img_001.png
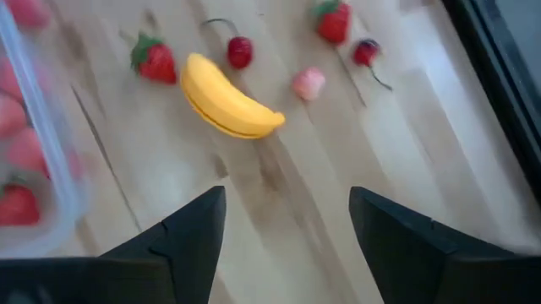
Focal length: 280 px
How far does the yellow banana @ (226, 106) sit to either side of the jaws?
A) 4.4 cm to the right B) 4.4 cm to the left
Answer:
B)
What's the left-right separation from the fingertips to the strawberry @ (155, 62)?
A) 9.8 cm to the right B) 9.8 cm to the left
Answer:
B)
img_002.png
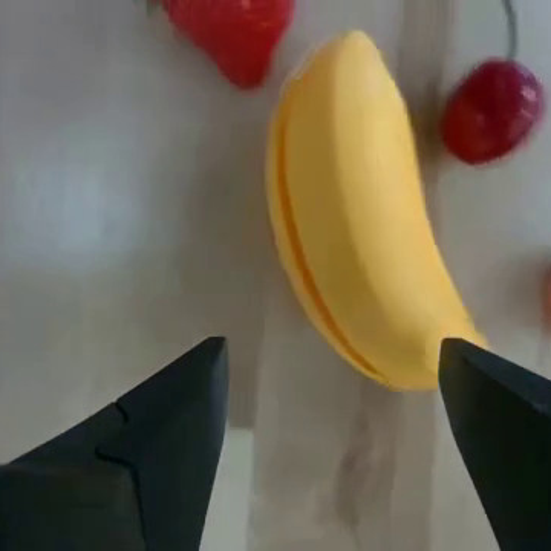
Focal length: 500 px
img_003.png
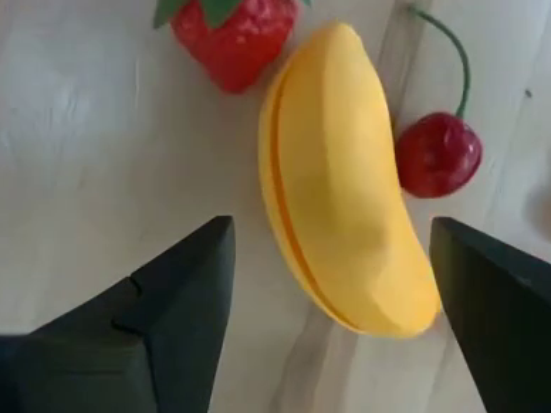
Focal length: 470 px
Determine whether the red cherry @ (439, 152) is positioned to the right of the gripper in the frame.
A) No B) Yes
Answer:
B)
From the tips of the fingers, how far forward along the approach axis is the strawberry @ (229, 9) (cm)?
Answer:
1.0 cm
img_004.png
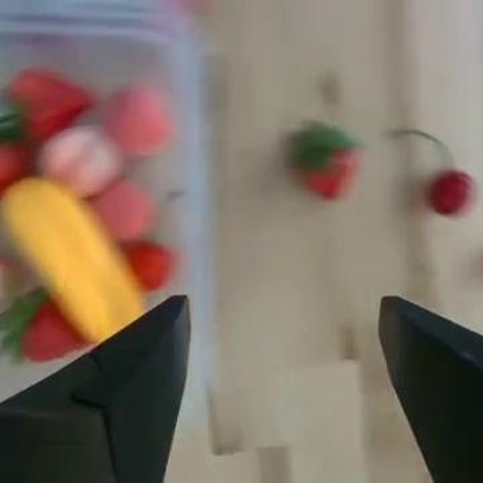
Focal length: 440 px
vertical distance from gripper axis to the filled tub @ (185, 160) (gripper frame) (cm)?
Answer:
1.4 cm up
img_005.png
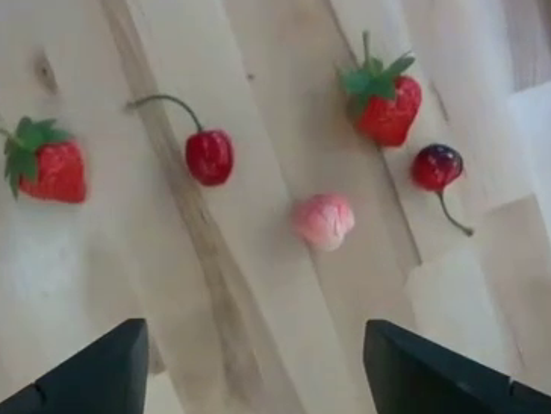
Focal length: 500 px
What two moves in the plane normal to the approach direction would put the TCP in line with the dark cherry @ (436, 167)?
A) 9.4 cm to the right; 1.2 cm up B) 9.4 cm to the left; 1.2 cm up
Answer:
A)
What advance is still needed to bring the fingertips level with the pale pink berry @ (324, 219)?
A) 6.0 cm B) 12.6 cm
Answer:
B)
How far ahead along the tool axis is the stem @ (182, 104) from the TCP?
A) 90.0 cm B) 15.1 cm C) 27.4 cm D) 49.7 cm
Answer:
B)
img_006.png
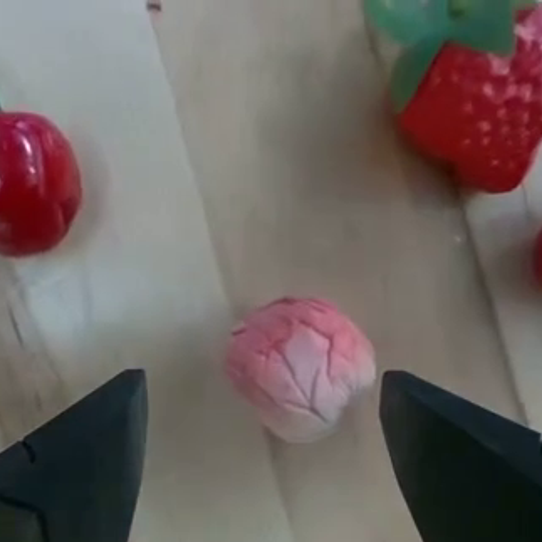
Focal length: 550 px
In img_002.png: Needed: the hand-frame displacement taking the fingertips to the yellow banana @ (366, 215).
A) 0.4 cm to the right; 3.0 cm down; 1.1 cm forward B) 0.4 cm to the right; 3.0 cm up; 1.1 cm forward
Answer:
B)
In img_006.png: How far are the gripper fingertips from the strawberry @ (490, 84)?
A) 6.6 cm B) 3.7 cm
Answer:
A)
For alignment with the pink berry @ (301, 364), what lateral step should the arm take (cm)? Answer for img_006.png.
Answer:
0.2 cm to the right
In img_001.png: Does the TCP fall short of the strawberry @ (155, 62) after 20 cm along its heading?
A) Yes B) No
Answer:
B)
